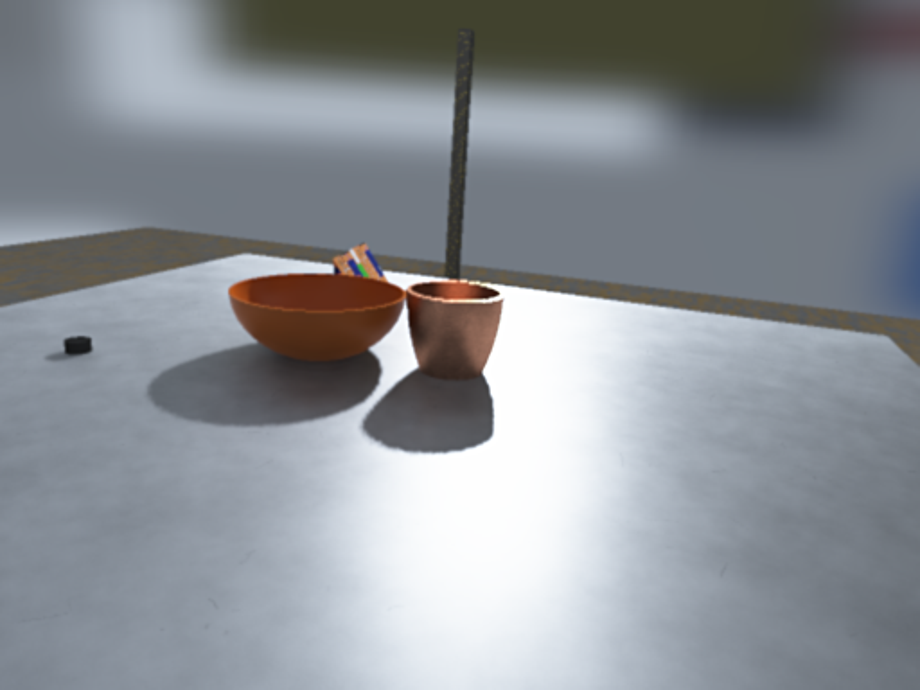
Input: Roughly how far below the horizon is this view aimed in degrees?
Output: 17
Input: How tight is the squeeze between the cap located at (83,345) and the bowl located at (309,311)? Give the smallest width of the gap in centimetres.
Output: 12.7
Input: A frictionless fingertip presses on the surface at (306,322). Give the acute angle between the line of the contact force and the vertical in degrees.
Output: 77
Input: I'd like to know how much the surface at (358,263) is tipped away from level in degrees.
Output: 55
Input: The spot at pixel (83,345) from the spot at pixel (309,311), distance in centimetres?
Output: 21.6
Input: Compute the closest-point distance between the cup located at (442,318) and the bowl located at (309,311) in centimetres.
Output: 0.8
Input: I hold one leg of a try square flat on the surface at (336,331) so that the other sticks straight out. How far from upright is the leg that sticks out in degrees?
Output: 68
